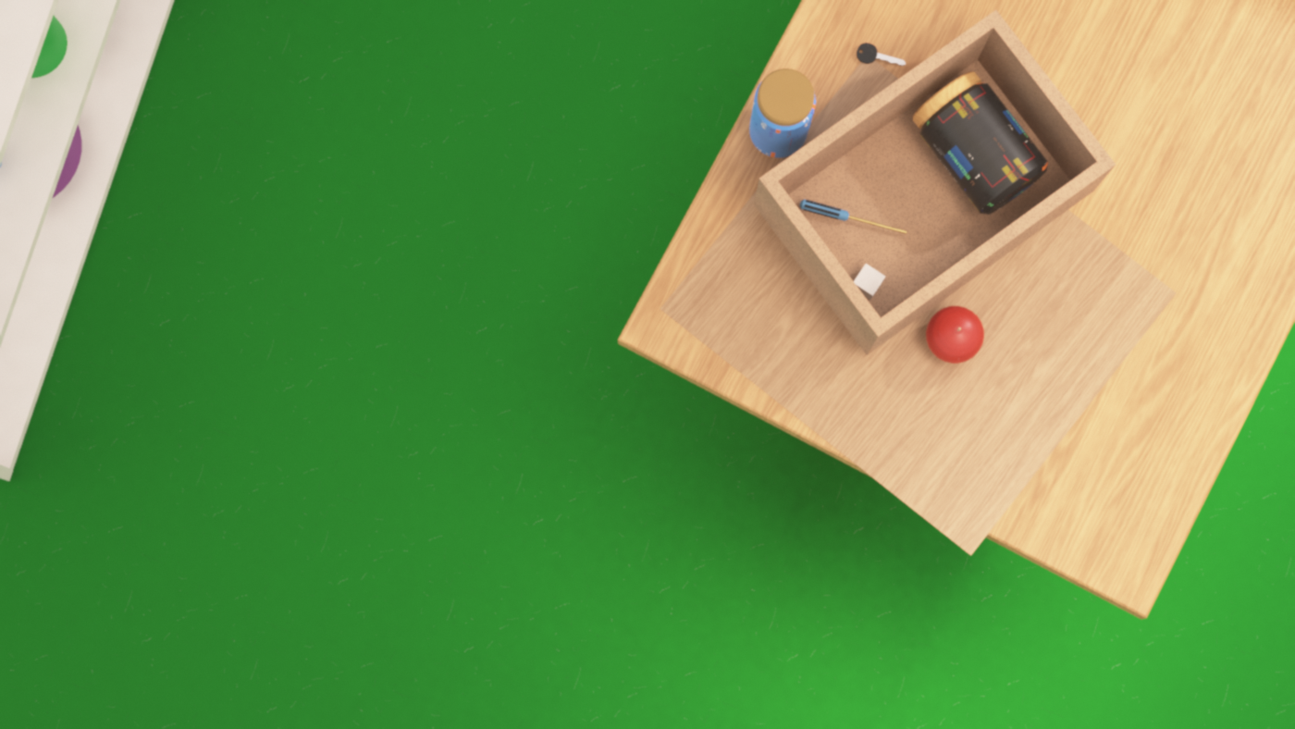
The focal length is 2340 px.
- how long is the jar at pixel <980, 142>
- 0.4 feet.
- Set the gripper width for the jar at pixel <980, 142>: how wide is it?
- 0.3 feet.
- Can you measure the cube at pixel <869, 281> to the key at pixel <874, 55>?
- 0.8 feet.
